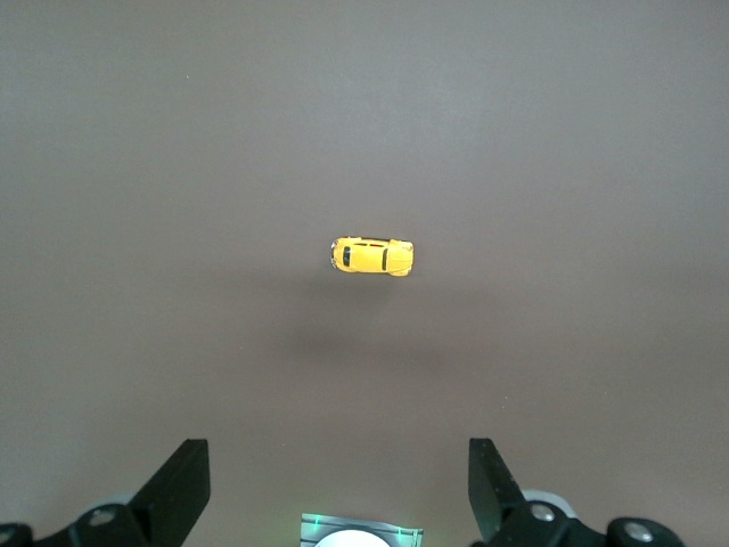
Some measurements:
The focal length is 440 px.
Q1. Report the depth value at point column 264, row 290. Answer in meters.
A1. 0.622 m

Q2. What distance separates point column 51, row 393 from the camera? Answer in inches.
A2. 26.5 in

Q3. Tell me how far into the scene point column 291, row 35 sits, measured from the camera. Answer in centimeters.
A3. 54.9 cm

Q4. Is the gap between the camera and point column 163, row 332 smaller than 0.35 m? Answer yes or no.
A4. No

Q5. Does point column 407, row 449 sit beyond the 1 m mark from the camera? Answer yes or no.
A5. No

